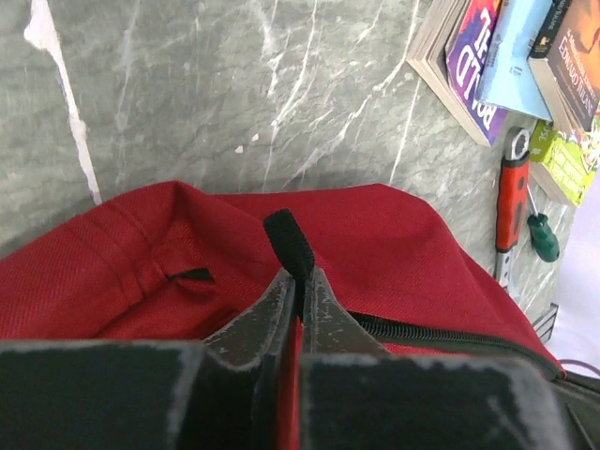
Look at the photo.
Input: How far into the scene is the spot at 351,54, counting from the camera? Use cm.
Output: 23.2
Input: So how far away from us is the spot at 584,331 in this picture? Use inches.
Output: 24.7
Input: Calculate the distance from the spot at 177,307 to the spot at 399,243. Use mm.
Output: 119
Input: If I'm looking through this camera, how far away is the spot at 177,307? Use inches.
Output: 7.3
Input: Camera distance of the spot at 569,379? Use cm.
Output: 23.6
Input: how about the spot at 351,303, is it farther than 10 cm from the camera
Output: yes
